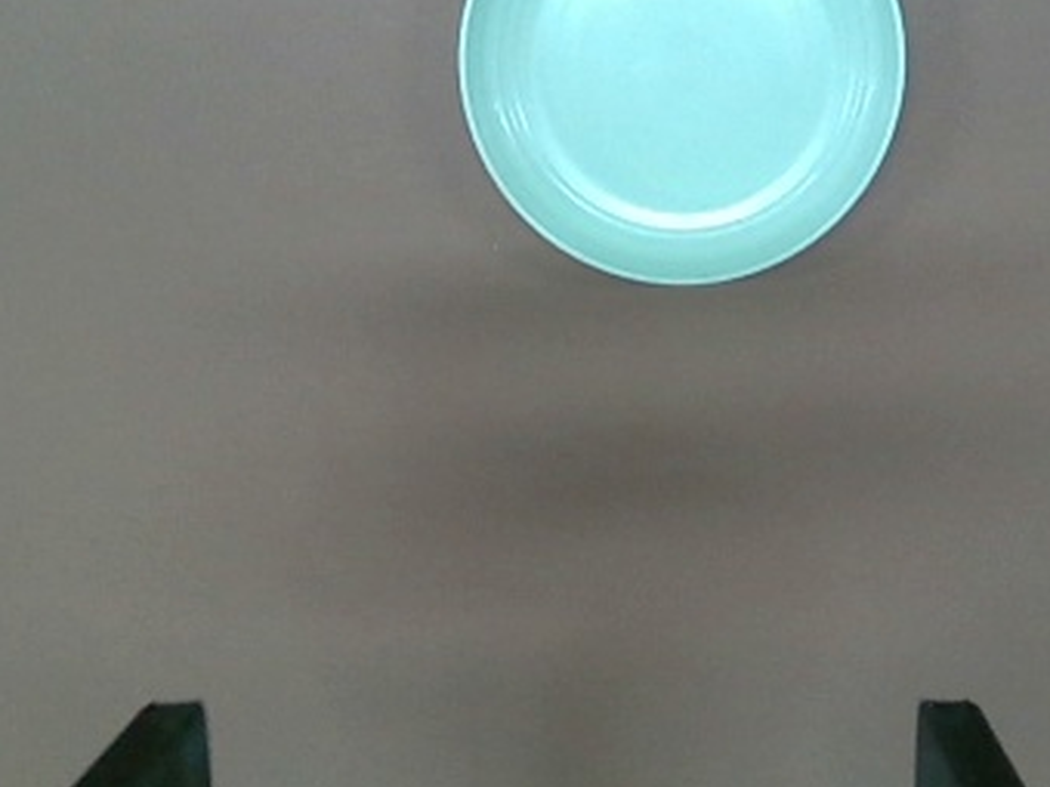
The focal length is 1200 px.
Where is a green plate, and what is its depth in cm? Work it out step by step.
Location: (684, 54)
Opposite edges: (461, 60), (903, 60)
Span in the image = 903 − 461 = 442 px
True span ≈ 19.6 cm
Depth = focal length × true span ÷ span in the image = 1200 × 19.6 ÷ 442 = 53.2 cm
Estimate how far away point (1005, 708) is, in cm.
62.4
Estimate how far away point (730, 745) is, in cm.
63.4
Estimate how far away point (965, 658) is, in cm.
61.8
